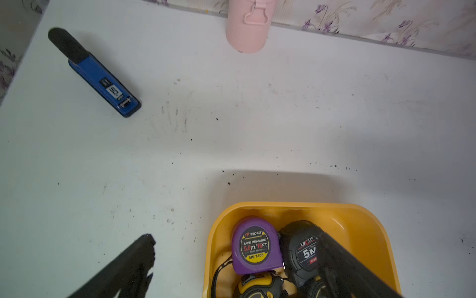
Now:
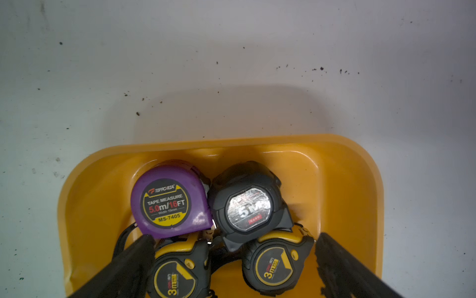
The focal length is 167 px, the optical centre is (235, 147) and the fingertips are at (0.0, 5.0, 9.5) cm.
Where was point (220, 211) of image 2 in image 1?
[292, 251]
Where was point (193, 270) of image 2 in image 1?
out of view
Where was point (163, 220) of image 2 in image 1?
[252, 258]
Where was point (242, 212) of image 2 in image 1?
[305, 254]
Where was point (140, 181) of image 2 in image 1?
[241, 227]
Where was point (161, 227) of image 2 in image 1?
[250, 263]
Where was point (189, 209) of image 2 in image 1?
[269, 250]
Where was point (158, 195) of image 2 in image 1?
[251, 237]
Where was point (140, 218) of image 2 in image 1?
[238, 254]
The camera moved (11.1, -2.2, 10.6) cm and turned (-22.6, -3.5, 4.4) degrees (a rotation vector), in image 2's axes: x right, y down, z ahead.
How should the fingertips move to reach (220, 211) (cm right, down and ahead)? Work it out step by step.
Match in image 1: (292, 251)
Lens distortion: small
Corrected for the turn = (292, 251) rotated by (22.6, 3.5, -4.4) degrees = (300, 171)
Shift in x = 300 - 220 = 80 px
Pixels from centre = 300 - 235 = 65 px
Depth = (focal length * move right - pixels from centre * move ahead) / shift = (167 * 11.1 - 65 * 10.6) / 80 = (1853.7 - 689) / 80 = 1164.7 / 80 = 14.6 cm
Right of the camera: about -1.3 cm
Down from the camera: about 5.2 cm
Offset = (right, down, depth) - fingertips = (-1.3, 5.2, 14.6) - (0.0, 5.0, 9.5) = (-1.3, 0.2, 5.1) cm
Would the fingertips close on that exact spot? no
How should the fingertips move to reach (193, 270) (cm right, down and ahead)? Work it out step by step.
Match in image 1: out of view, so can't triangulate
Depth: about 15.5 cm
Right of the camera: about -3.9 cm
Down from the camera: about 10.7 cm
Offset = (right, down, depth) - fingertips = (-3.9, 10.7, 15.5) - (0.0, 5.0, 9.5) = (-3.9, 5.7, 6.0) cm
Would the fingertips close on that exact spot? no
